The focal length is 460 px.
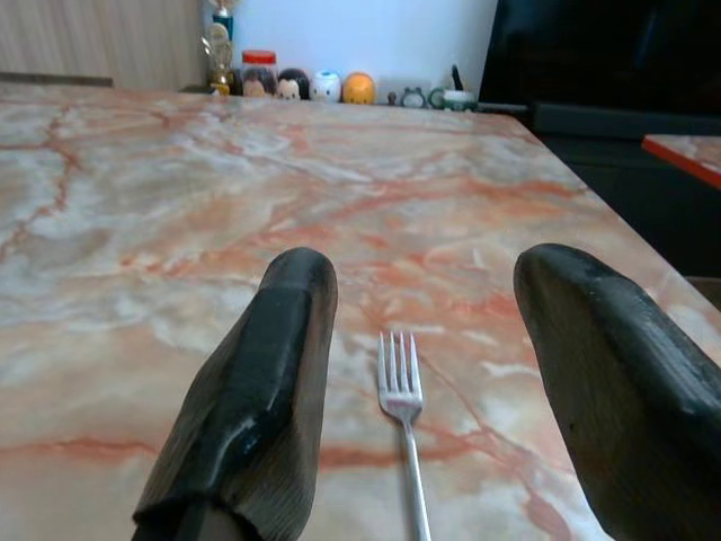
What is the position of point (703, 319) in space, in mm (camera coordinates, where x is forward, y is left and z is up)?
(321, -247, -38)

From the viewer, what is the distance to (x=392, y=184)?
507mm

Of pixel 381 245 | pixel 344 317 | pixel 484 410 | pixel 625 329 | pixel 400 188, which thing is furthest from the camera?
pixel 400 188

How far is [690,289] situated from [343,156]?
39.8cm

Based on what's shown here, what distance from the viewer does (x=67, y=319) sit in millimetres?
282

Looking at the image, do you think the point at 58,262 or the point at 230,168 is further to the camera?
the point at 230,168

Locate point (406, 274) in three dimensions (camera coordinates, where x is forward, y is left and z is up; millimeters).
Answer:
(350, -36, -7)

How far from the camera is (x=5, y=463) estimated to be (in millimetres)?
199

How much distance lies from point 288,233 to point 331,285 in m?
0.30

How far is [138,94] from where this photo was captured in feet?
2.64

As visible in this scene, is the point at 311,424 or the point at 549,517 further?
the point at 549,517

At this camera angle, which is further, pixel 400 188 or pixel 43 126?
pixel 43 126

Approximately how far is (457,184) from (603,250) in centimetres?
18.0

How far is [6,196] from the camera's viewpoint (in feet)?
1.39

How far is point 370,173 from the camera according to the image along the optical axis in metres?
0.53

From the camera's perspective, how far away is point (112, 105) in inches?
28.85

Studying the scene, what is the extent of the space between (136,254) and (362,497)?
0.850 feet

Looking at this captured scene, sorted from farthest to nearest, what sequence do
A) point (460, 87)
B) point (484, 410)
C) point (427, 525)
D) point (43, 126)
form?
point (460, 87) → point (43, 126) → point (484, 410) → point (427, 525)

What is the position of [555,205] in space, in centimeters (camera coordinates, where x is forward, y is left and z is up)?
(48.6, -21.3, 6.5)

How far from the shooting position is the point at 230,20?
1353 mm

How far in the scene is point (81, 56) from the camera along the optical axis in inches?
35.38

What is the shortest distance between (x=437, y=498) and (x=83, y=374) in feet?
0.64
